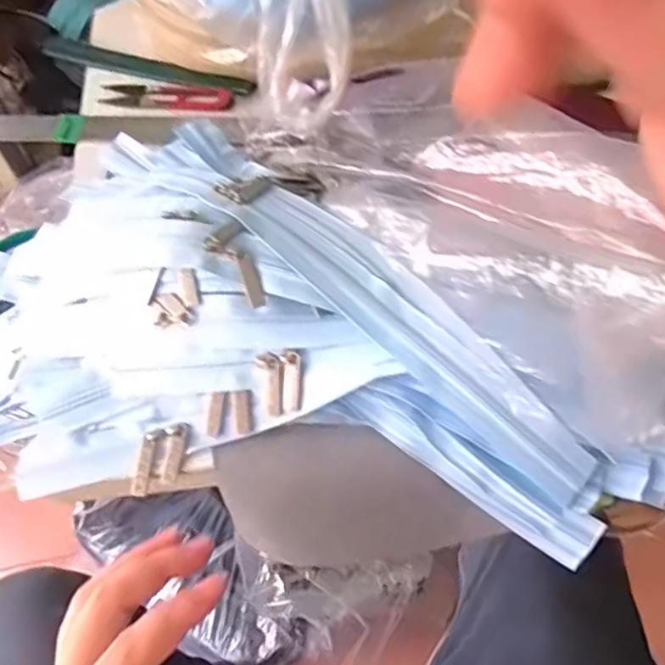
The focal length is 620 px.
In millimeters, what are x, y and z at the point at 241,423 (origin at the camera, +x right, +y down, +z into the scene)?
(-57, 57, 389)

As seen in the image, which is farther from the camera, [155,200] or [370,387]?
[155,200]

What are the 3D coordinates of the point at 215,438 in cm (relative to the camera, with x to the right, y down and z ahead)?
(-7.3, 6.6, 38.8)

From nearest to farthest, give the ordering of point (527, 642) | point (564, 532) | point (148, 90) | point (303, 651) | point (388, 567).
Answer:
1. point (564, 532)
2. point (527, 642)
3. point (148, 90)
4. point (388, 567)
5. point (303, 651)

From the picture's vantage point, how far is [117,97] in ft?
1.811

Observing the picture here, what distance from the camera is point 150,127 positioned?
563 millimetres

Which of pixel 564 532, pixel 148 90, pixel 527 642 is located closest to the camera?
pixel 564 532

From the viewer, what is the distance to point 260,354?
38.3cm

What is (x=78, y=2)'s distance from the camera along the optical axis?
62.1 cm

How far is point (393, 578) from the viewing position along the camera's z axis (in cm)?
78.0

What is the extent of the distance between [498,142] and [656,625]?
3.119ft

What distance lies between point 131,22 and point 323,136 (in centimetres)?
25.6

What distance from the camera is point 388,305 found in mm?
372

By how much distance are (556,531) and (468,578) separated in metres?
0.237

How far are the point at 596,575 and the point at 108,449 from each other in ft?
1.329

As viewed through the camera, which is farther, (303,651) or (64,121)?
(303,651)

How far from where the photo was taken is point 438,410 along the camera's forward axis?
1.213ft

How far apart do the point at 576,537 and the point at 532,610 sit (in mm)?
191

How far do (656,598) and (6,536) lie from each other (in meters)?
1.115

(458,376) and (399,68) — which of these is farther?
(399,68)

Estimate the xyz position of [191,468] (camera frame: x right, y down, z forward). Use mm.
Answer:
(-87, 84, 383)

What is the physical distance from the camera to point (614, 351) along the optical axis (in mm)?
323

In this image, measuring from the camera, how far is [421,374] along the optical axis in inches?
14.40
